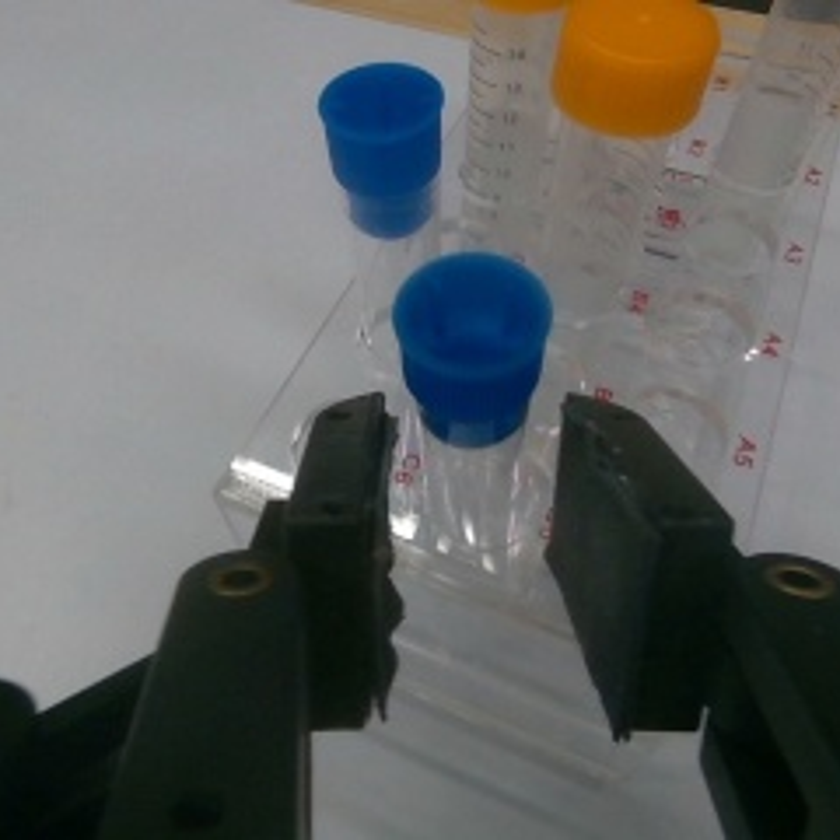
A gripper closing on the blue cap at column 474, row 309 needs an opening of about 13mm.
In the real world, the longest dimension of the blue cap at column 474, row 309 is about 19mm.
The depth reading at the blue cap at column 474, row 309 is 70mm.
